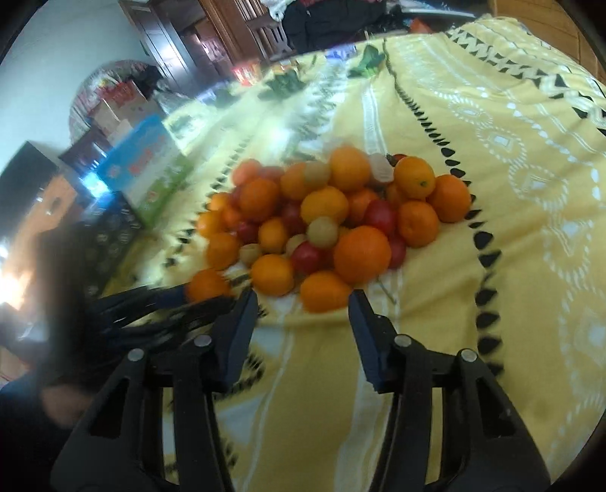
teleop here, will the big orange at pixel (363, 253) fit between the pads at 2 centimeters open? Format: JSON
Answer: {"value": false}
